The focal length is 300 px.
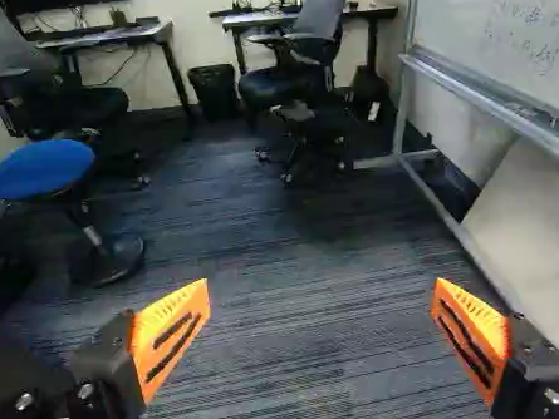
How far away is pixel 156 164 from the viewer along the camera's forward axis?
7.301ft

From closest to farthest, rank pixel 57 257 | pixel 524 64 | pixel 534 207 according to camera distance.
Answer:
pixel 524 64 < pixel 534 207 < pixel 57 257

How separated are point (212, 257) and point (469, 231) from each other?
1.188m

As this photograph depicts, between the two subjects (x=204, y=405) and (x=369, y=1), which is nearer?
(x=204, y=405)

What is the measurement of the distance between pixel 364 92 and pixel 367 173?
0.985 m

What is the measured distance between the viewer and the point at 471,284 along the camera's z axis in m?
1.119

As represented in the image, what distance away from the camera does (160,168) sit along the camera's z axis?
7.145 ft

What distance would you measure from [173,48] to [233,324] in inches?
93.21

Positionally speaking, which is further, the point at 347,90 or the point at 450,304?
the point at 347,90

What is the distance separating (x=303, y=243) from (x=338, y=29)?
1.125 m

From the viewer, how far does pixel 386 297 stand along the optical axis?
113.7 cm

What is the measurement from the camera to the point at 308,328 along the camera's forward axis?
3.585 ft

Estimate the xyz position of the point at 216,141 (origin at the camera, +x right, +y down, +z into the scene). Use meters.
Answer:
(-0.478, -0.530, 2.412)

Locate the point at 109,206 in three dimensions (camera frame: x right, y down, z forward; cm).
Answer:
(-98.6, -1.6, 187.8)

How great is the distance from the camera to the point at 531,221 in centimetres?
93.4

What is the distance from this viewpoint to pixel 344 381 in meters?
0.928

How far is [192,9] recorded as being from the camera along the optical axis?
241.7 cm

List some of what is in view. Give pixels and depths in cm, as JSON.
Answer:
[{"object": "bin", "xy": [212, 90], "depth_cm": 257.6}, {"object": "blue stool", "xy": [43, 169], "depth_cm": 113.4}]
